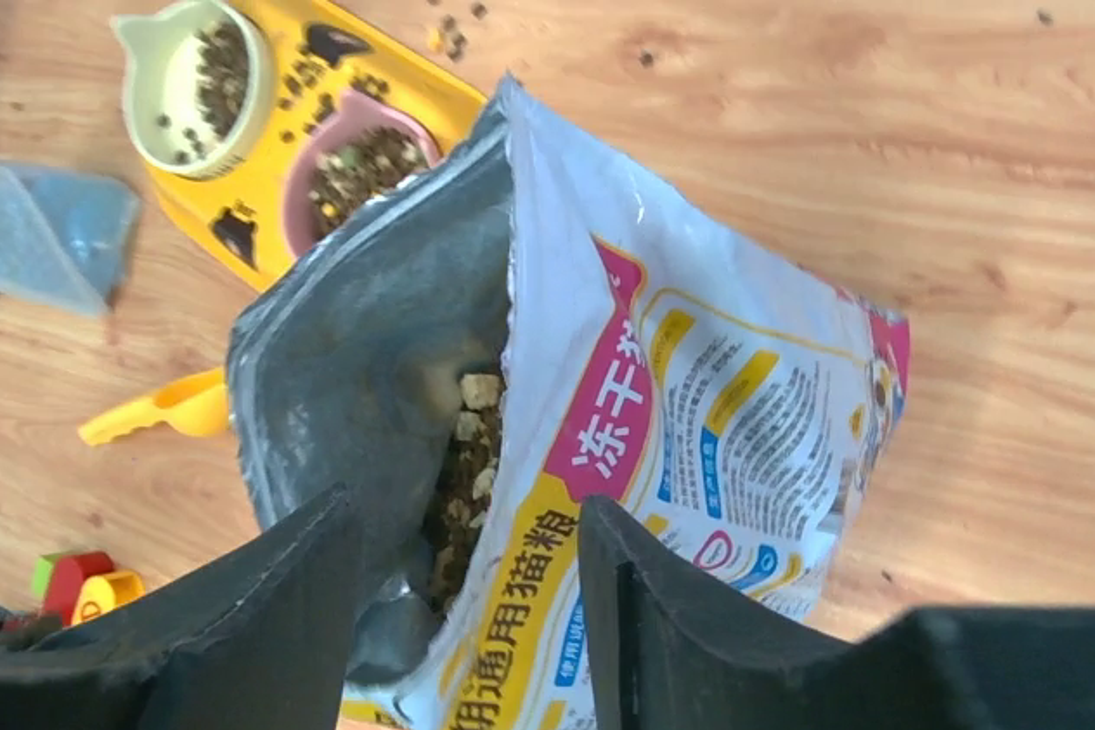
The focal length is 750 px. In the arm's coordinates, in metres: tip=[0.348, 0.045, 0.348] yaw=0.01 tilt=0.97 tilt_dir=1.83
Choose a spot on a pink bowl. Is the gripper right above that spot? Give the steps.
Pink bowl: at (361, 113)
Going straight down, the gripper lands at: (679, 463)
Offset right in the image ~ -0.200 m
Offset up in the image ~ 0.238 m
Image right, in the arm's axes = (cos(yaw), sin(yaw)) = (cos(0.01), sin(0.01)) = (1.000, 0.010)
Image up, in the arm's axes = (-sin(yaw), cos(yaw)) = (-0.010, 1.000)
Move = offset right * image right + offset up * image up = -0.200 * (1.000, 0.010) + 0.238 * (-0.010, 1.000) = (-0.202, 0.236) m
New position = tip + move = (0.348, 0.045) + (-0.202, 0.236) = (0.146, 0.281) m
Length of the move = sqrt((-0.202)**2 + 0.236**2) = 0.311 m
Lined up (within 0.02 m)? 0.311 >= 0.02, so no
